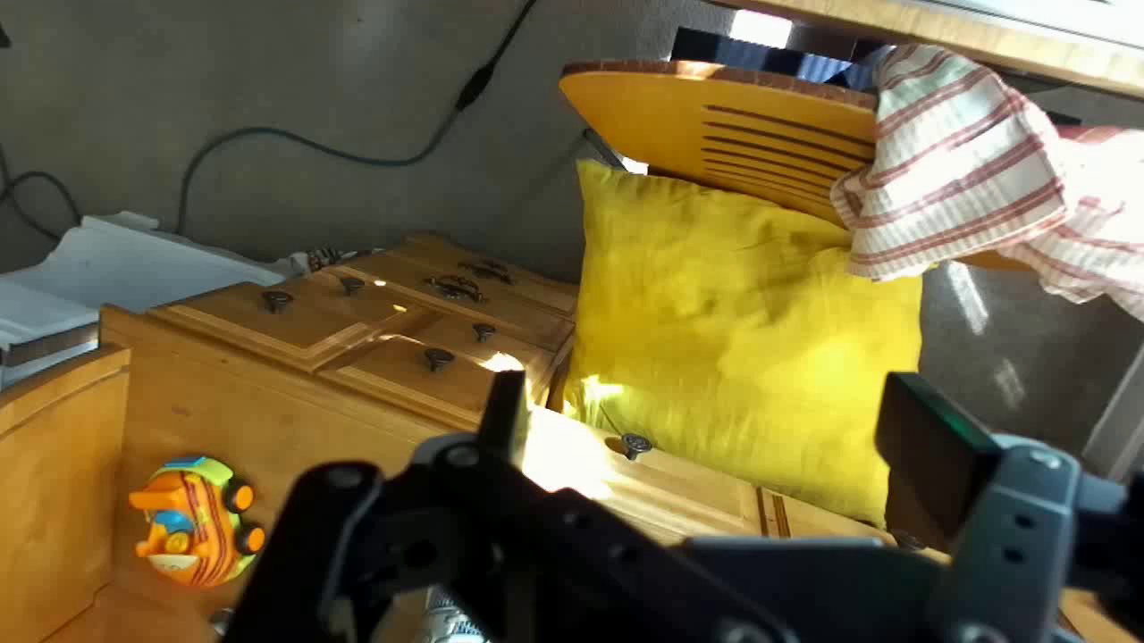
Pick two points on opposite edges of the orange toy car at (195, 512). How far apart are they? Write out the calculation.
Real size ≈ 11.7 cm
Endpoints: (188, 457), (206, 587)
Apparent size = √((206 - 188)² + (587 - 457)²) = 131 px
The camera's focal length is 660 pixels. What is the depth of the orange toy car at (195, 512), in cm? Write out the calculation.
Distance from the camera = focal length × real size / apparent size = 660 × 11.7 / 131 = 58.9 cm
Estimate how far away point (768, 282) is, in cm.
72.0
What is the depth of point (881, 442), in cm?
15.9
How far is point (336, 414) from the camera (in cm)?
58.0
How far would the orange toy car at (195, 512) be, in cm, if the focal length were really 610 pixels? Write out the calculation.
Distance from the camera = focal length × real size / apparent size = 610 × 11.7 / 131 = 54.5 cm
